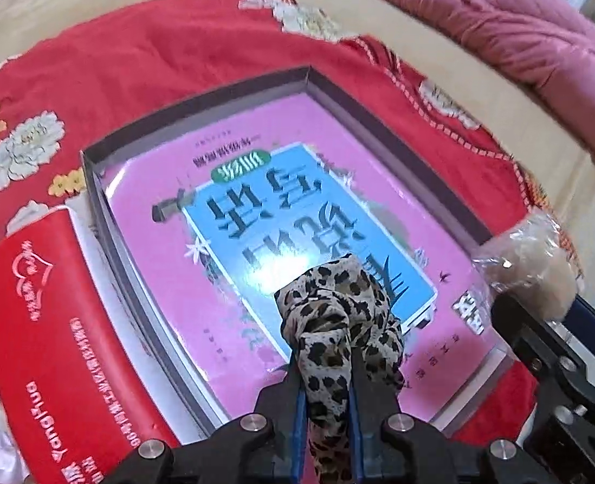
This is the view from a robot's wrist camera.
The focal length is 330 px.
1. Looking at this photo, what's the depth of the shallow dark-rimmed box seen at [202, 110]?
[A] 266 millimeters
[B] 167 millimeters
[A]
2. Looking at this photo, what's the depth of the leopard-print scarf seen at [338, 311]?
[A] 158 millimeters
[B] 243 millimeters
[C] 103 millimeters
[C]
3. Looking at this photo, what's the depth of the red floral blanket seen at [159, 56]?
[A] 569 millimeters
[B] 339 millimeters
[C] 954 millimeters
[B]
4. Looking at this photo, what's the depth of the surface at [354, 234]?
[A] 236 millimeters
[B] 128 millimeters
[A]
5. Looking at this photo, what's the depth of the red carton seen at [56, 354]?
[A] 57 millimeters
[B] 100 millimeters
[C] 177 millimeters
[B]
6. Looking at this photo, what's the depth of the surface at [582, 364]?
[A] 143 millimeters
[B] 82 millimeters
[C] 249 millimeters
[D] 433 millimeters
[B]
